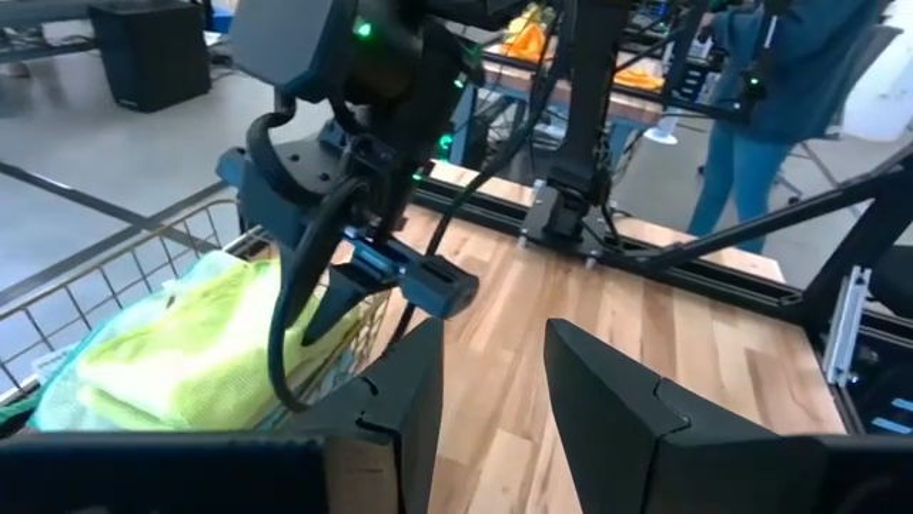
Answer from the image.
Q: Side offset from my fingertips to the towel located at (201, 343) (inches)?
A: Roughly 7.3 inches left.
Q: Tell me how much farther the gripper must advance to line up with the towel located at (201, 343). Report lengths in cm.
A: Looks like 17.5 centimetres.
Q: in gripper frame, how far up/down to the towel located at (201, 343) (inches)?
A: Move 4.0 inches down.
